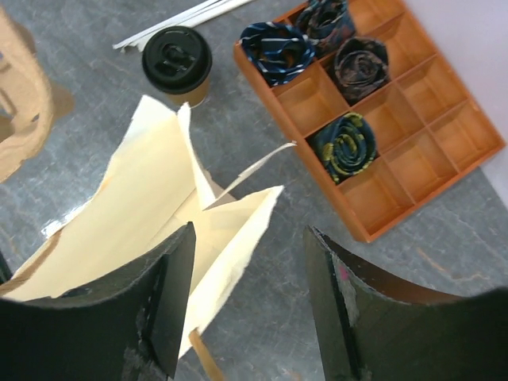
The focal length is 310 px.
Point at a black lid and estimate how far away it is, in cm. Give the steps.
Location: (177, 55)
Opposite edges: (152, 84), (200, 36)
Size in the image = √((200 − 152)² + (84 − 36)²) = 68 px
Physical size ≈ 8.6 cm
Distance = focal length × physical size ÷ size in the image = 310 × 8.6 ÷ 68 = 39.2 cm
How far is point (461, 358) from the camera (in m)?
0.04
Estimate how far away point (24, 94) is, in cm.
20.5
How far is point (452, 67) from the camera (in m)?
0.47
